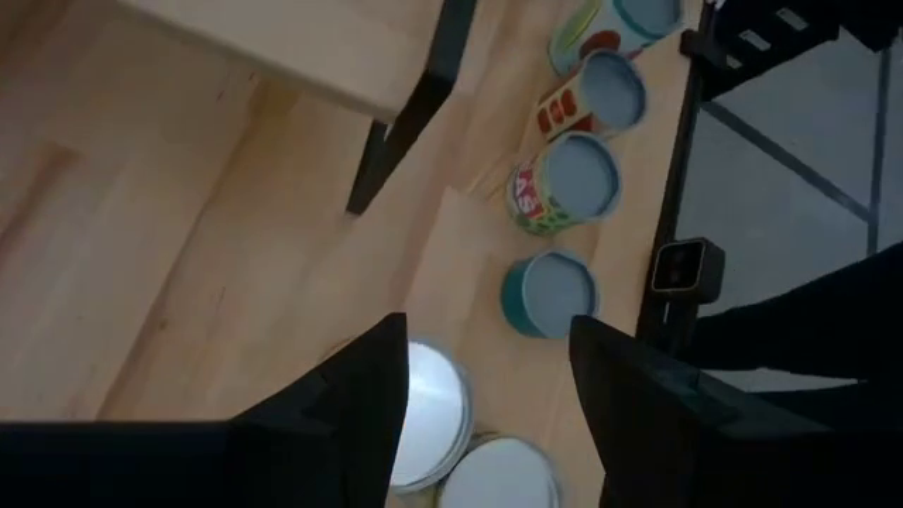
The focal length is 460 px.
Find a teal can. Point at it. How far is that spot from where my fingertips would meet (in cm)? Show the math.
Where the fingertips would meet: pixel (497, 338), depth ~ 11.0 cm
Teal can: pixel (550, 288), depth ~ 33.1 cm
Forward = object depth - fingertip depth = 33.1 - 11.0 = 22.1 cm
Right of the fingertips ~ 5.9 cm
Down from the fingertips ~ 0.2 cm
Total distance = sqrt(forward**2 + right**2 + down**2) = sqrt(22.1**2 + 5.9**2 + 0.2**2) = 22.9 cm
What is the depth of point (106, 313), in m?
0.250
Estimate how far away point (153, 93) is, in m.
0.274
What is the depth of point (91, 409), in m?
0.240
